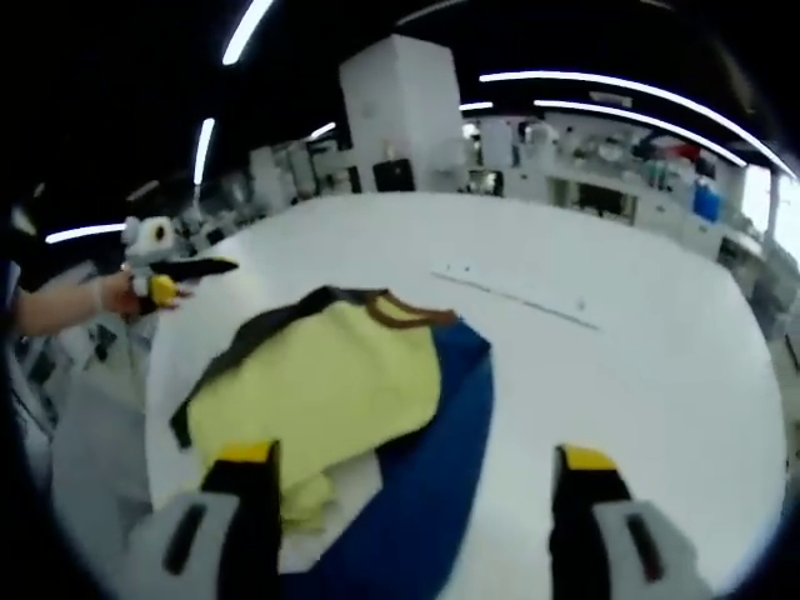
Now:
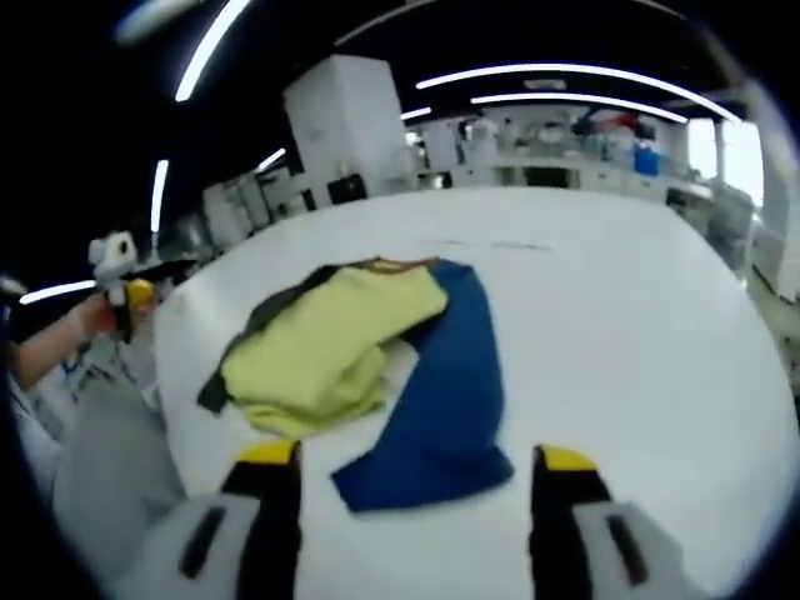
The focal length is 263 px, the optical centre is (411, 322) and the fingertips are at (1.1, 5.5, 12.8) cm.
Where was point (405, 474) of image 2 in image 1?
out of view
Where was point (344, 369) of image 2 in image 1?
[292, 483]
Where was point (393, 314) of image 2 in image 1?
[374, 403]
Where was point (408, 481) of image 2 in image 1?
out of view
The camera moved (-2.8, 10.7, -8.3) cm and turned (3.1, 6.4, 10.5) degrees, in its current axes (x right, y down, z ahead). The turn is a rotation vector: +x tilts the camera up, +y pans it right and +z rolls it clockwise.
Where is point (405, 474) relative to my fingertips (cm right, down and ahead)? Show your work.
Same point in image 1: out of view, so can't triangulate
Estimated depth ≈ 15.1 cm
Right of the camera ≈ -0.4 cm
Down from the camera ≈ 9.9 cm
From the fingertips = (right, down, depth) - fingertips = (-0.4, 9.9, 15.1) - (1.1, 5.5, 12.8) = (-1.5, 4.4, 2.3) cm
Would closing now pinch that exact spot? no
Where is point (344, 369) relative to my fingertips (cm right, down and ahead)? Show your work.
Same point in image 1: (292, 483)
Lens distortion: too large to triangulate
Estimated depth ≈ 22.1 cm
Right of the camera ≈ -5.8 cm
Down from the camera ≈ 4.1 cm
From the fingertips = (right, down, depth) - fingertips = (-5.8, 4.1, 22.1) - (1.1, 5.5, 12.8) = (-6.9, -1.4, 9.3) cm
Would closing now pinch that exact spot? no
